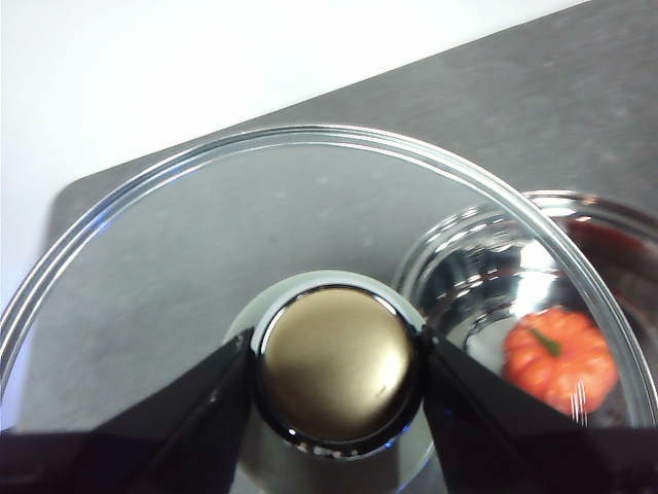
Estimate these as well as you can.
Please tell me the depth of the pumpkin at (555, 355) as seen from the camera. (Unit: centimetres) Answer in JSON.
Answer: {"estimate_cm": 35.0}
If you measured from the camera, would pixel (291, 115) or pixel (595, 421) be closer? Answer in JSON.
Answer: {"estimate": "pixel (595, 421)"}
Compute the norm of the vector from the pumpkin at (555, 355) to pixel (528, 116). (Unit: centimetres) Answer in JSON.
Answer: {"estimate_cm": 43.5}
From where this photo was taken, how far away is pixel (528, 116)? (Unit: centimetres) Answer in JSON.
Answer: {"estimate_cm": 67.3}
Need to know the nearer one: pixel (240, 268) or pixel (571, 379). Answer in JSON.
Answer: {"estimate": "pixel (571, 379)"}
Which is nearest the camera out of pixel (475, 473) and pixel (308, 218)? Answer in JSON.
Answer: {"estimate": "pixel (475, 473)"}
